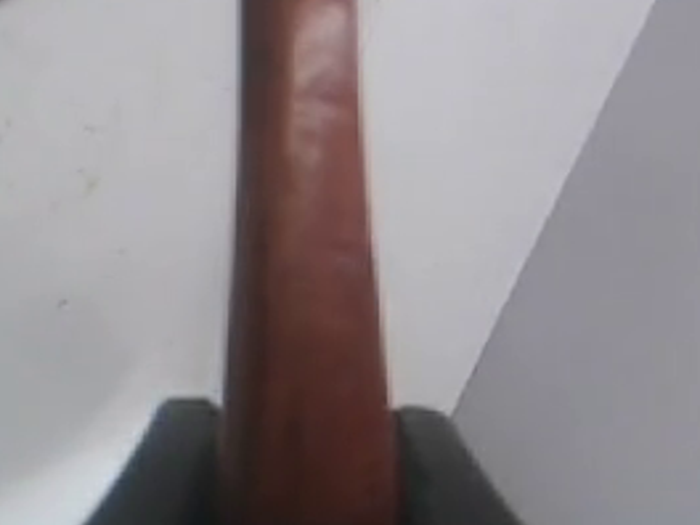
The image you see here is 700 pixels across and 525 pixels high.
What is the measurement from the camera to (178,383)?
1.129ft

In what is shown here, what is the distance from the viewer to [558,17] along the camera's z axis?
0.48 meters

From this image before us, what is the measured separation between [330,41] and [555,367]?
3.096ft

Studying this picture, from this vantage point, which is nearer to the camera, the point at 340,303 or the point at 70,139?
the point at 340,303

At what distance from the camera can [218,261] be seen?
0.33 m

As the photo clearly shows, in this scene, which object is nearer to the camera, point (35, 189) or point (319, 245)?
point (319, 245)

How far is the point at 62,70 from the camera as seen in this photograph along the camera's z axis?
23.3 centimetres

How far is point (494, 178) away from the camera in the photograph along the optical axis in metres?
0.51

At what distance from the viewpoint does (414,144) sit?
0.42 meters

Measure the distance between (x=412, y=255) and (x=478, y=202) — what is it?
0.05 meters

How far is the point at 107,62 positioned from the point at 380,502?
0.16 m

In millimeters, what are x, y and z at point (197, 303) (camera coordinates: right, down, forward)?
(-39, 10, 331)

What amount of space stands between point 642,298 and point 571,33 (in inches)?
19.89

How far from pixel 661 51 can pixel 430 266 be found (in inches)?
19.39

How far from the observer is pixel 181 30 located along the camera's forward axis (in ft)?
0.86

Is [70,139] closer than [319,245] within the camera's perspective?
No

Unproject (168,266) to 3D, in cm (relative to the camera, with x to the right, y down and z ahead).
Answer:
(-4.3, 0.1, 30.7)

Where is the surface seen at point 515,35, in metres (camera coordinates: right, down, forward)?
(0.058, -0.079, 0.453)

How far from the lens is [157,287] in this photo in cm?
30.8

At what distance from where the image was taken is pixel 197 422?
0.12 meters

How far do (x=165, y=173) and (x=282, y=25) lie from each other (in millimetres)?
186
